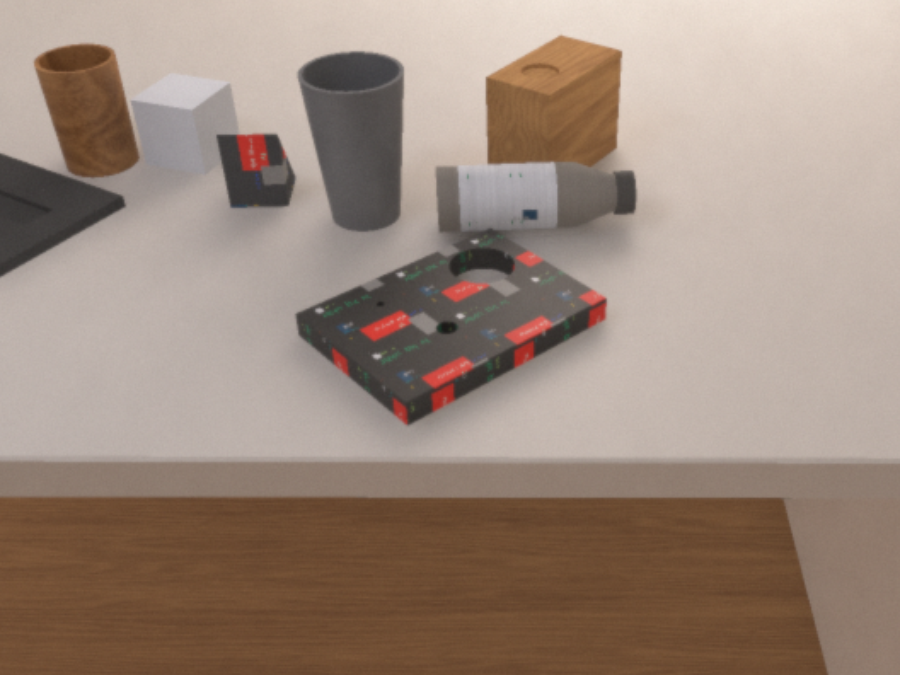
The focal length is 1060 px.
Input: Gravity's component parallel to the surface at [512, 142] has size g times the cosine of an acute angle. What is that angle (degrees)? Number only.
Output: 0
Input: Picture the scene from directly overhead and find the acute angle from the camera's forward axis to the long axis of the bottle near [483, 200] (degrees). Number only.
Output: 89
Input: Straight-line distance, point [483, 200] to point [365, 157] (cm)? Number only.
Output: 8.2
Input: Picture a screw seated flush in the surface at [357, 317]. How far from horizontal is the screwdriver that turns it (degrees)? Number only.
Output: 90
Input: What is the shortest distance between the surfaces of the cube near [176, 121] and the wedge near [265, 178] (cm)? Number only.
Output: 2.8
